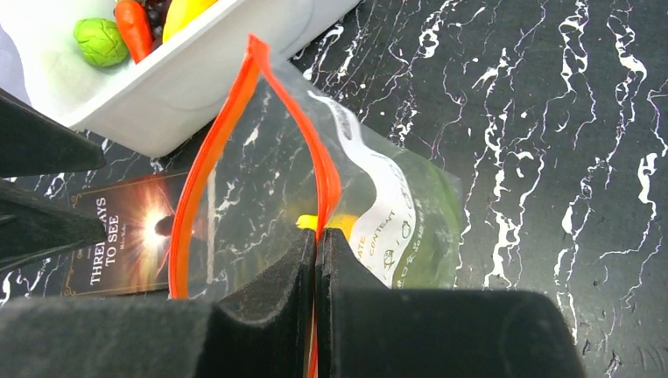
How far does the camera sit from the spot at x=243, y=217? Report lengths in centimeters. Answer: Roughly 45.0cm
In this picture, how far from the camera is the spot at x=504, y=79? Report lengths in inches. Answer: Roughly 16.8in
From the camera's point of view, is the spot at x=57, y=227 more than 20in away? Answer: No
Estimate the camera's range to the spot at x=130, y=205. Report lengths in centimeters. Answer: Roughly 48.9cm
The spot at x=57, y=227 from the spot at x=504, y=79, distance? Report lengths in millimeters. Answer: Roughly 432mm
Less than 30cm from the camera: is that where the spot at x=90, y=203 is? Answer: No
